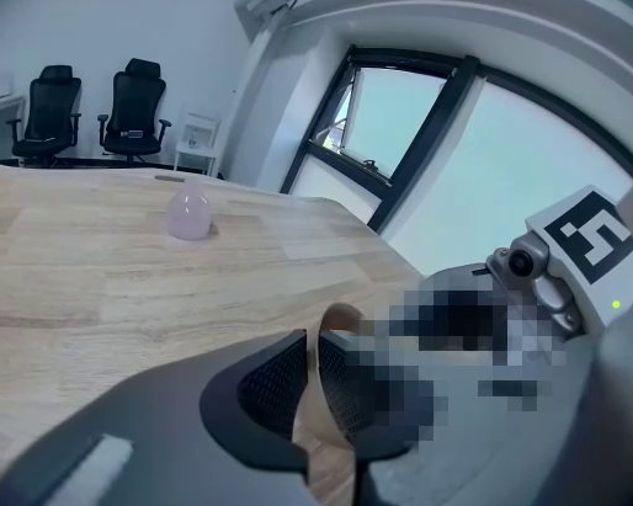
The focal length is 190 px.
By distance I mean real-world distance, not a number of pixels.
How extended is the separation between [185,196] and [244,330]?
22.3 cm

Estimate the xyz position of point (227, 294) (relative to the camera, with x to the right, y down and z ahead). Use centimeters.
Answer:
(-12.1, 5.8, 23.6)

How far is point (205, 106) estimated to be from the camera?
145.3cm

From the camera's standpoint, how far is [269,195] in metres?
0.567

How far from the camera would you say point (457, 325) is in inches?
5.24

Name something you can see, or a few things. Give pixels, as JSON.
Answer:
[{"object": "brown bowl", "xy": [334, 323]}]

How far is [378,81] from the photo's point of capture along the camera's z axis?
3.359 ft

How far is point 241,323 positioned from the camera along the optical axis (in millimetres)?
216

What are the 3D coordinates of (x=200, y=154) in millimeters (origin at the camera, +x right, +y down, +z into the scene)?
(-1130, -944, 1477)

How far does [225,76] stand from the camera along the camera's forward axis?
135.0cm

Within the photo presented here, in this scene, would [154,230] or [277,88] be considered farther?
[277,88]

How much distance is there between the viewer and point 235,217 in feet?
1.264

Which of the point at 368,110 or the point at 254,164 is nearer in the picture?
the point at 368,110

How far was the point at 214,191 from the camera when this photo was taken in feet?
1.410

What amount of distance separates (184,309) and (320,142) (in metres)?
1.632

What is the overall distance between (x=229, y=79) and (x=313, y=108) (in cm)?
116.3

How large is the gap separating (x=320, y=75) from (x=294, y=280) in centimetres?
154.5

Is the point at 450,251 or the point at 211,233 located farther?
the point at 450,251
